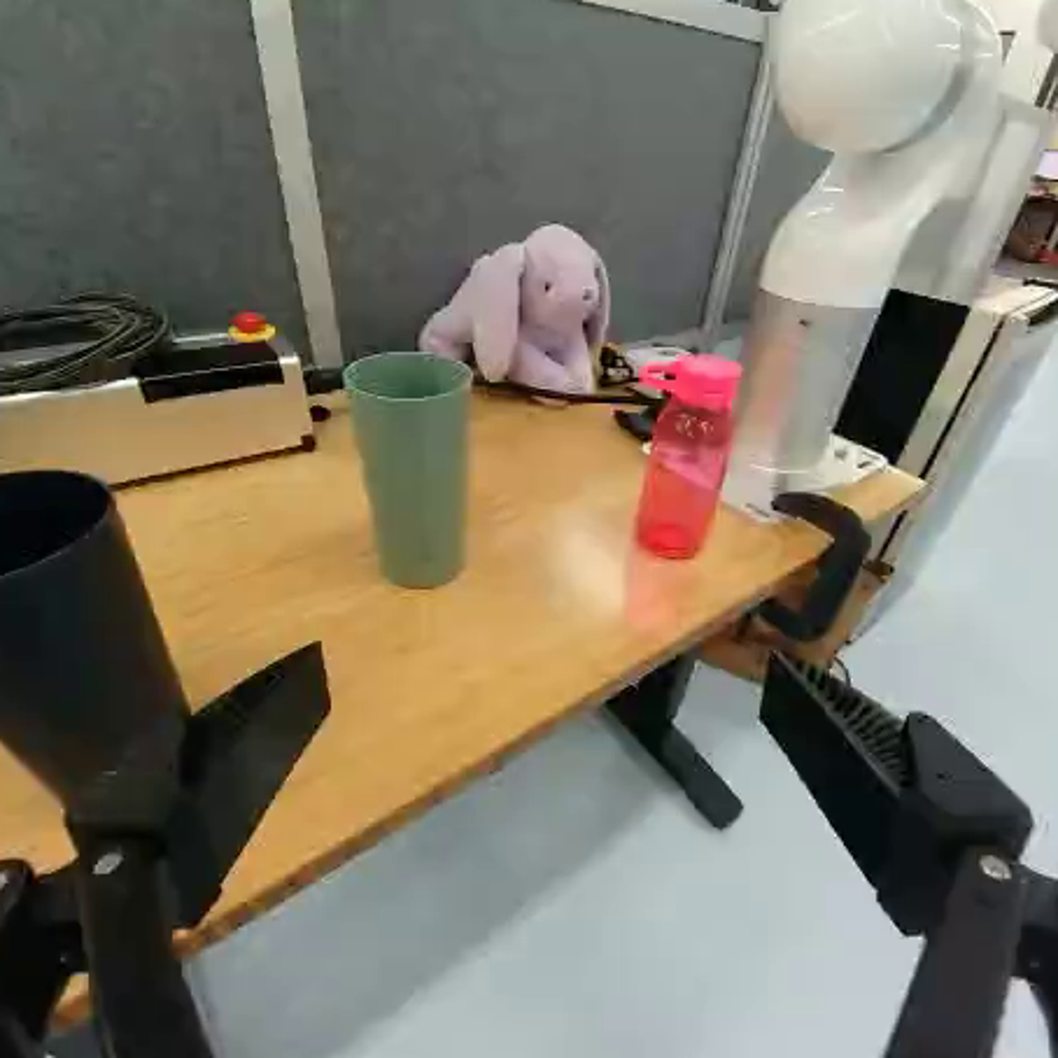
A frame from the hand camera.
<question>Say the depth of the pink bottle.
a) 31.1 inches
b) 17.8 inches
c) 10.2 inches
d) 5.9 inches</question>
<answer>b) 17.8 inches</answer>
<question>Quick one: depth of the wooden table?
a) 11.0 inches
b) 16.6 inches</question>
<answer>b) 16.6 inches</answer>
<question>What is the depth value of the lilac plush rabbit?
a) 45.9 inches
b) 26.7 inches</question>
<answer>b) 26.7 inches</answer>
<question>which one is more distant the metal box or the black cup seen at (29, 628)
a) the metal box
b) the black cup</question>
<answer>a) the metal box</answer>
